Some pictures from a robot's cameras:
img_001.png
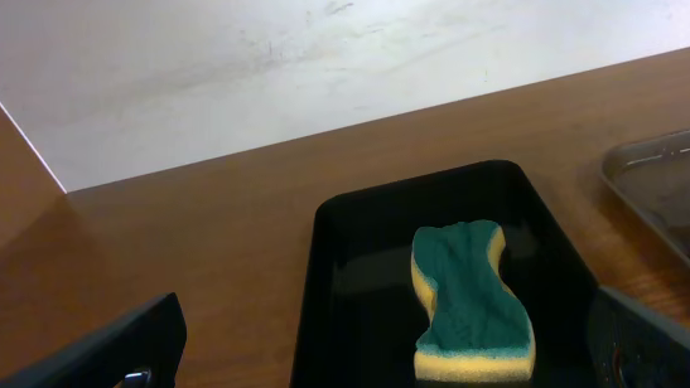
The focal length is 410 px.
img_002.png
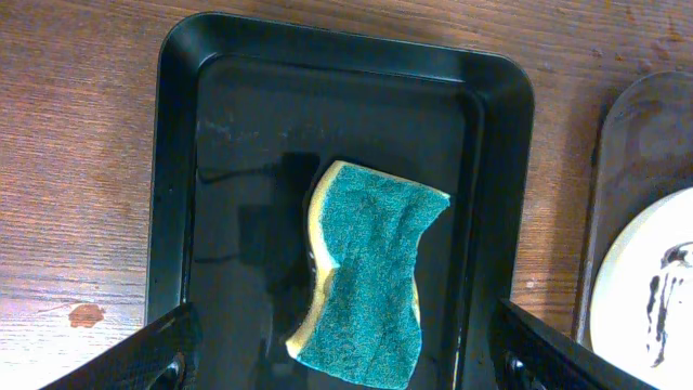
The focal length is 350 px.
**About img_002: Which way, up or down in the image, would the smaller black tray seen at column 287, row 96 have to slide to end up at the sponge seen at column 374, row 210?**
down

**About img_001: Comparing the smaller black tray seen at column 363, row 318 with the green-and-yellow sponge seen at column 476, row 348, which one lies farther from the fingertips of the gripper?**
smaller black tray

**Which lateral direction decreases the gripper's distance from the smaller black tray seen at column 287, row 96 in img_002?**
left

